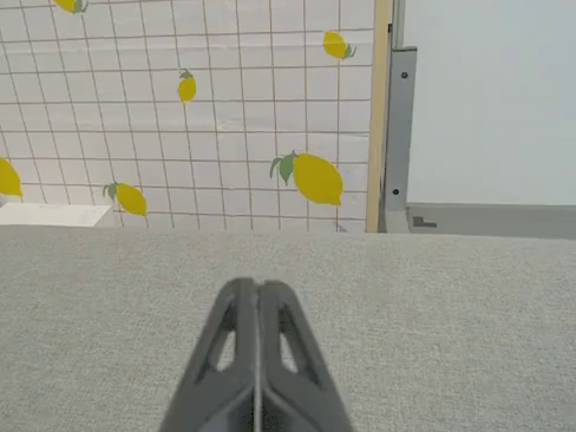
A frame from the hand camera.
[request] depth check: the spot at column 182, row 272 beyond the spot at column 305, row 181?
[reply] Nope.
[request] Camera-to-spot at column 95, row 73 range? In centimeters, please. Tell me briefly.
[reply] 88.6 cm from the camera.
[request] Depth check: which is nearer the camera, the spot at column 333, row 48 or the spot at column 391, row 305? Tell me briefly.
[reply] Looks like the spot at column 391, row 305.
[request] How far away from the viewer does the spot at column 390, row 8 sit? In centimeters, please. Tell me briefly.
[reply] Close to 79.5 cm.
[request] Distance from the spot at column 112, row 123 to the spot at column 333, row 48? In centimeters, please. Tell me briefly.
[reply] Roughly 36.6 cm.
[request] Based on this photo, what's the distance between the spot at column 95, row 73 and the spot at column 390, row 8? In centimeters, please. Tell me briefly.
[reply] About 44.5 cm, straight-line.
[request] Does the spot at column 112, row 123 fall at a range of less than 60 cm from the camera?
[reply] Nope.
